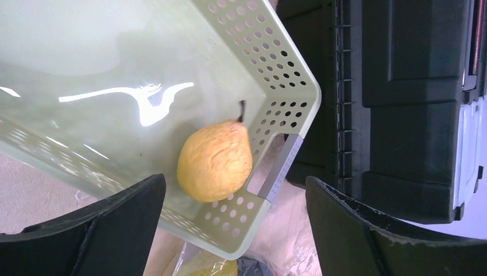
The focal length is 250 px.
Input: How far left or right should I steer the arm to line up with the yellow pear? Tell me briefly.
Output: Approximately 2.1 cm left.
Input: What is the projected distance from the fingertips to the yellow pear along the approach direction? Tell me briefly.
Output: Still 5.6 cm.
